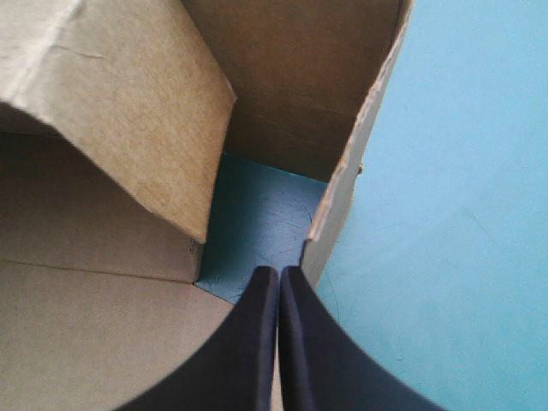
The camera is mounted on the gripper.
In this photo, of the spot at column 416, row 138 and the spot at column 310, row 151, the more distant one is the spot at column 416, row 138.
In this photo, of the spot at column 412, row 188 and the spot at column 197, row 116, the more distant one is the spot at column 412, row 188.
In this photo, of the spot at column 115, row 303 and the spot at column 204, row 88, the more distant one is the spot at column 115, row 303.
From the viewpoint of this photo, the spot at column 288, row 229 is 12.0 inches away.
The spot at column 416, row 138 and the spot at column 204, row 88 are 7.3 inches apart.
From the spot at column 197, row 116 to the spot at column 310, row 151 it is 3.9 inches.
